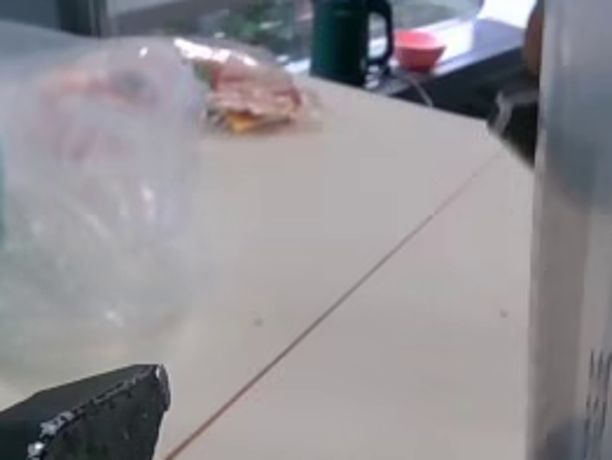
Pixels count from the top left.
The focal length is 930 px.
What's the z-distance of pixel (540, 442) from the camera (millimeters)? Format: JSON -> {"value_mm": 176}
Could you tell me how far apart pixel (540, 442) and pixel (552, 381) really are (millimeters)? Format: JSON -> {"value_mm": 18}
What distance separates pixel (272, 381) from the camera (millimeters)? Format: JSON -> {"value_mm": 446}
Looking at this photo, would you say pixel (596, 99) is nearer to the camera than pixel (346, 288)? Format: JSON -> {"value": true}
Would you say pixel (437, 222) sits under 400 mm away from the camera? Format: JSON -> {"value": false}
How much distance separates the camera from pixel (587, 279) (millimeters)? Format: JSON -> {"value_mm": 147}
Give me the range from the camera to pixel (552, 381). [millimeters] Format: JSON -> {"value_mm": 165}
